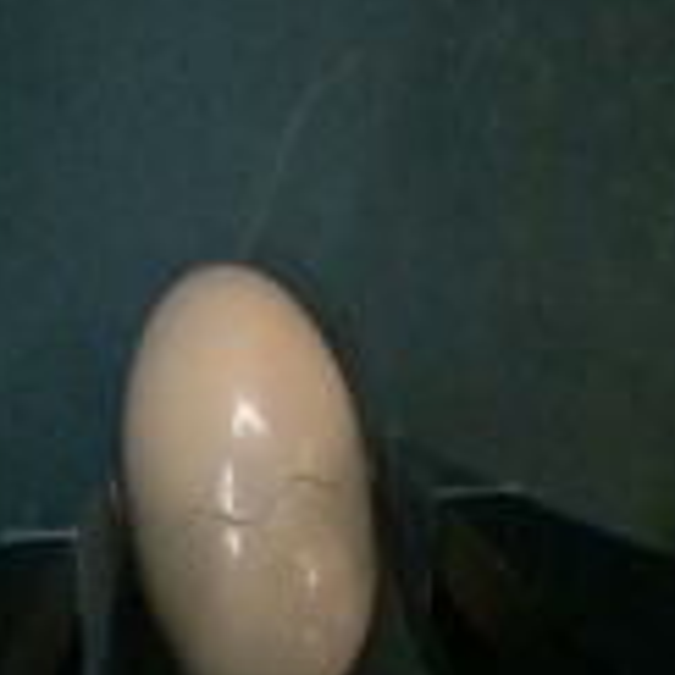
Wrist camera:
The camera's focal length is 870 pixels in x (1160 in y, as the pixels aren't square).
[request] From where this photo was taken, how far away is the surface at (x=257, y=157)?
[reply] approx. 16.9 cm
[request] camera to the surface at (x=290, y=91) distance pls
[reply] approx. 17.1 cm
[request] The surface at (x=8, y=240) — depth?
[reply] approx. 16.1 cm
[request] So how far is the surface at (x=235, y=30) from the surface at (x=290, y=91)?
[reply] approx. 1.4 cm
[request] What depth would a depth sensor at the camera report for the surface at (x=174, y=201)?
[reply] approx. 16.7 cm
[request] How far from the surface at (x=240, y=130) is the surface at (x=174, y=201)?
[reply] approx. 1.7 cm
[request] How far does the surface at (x=240, y=130) lie from the point of view of this shot?
[reply] approx. 16.9 cm
[request] distance from camera to the surface at (x=235, y=30)?
[reply] approx. 16.9 cm
